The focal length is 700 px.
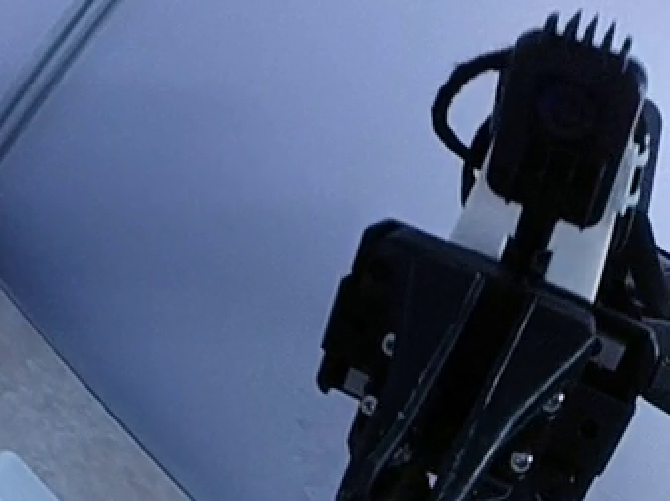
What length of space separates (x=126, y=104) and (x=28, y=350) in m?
0.264

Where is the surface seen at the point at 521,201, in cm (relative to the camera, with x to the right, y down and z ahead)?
(5.1, -1.4, 18.9)

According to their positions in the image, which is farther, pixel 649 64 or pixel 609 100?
pixel 649 64

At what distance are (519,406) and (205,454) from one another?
23.05 inches

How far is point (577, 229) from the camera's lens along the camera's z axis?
7.74 inches

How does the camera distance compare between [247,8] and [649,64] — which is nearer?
[649,64]

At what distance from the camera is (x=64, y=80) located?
2.260 ft

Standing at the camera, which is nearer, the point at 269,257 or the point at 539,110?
the point at 539,110

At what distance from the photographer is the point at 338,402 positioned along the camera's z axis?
66.0 cm

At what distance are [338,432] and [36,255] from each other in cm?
37.0

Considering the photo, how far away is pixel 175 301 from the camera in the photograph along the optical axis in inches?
26.86

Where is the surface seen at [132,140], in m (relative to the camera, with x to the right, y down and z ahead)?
(-0.201, -0.112, 0.679)

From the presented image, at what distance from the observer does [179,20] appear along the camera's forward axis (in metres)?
0.662

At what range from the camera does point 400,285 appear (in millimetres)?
206

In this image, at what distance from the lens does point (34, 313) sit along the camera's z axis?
71.2 cm

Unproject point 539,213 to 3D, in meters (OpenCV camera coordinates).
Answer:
(0.057, -0.011, 0.192)

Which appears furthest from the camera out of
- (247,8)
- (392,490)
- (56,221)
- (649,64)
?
(56,221)

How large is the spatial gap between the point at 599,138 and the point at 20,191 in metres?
0.676

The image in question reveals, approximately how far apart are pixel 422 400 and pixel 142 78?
59.7 centimetres

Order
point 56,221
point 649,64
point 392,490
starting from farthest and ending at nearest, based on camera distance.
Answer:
point 56,221, point 649,64, point 392,490

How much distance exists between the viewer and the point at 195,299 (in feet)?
2.225

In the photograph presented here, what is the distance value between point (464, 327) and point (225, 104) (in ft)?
1.721

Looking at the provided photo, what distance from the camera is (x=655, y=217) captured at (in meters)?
0.594
